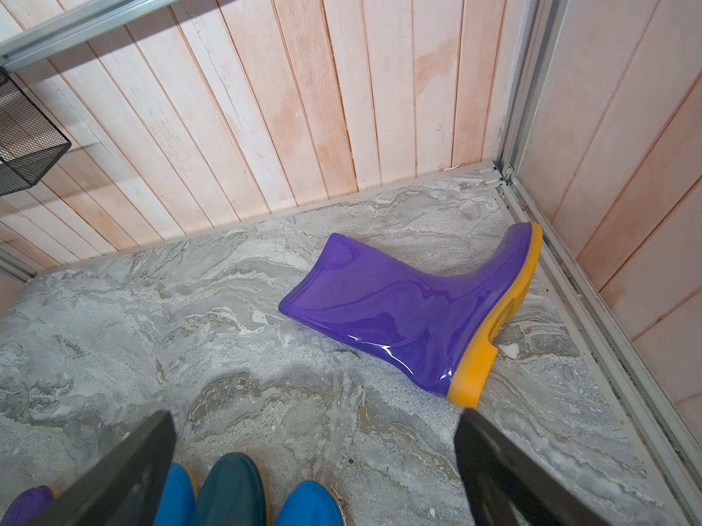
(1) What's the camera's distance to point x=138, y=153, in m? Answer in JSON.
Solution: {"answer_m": 0.509}
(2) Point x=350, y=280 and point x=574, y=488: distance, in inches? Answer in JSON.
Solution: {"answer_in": 12.1}
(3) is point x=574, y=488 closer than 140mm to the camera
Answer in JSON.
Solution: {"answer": false}
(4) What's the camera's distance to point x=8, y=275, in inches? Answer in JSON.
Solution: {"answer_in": 25.2}
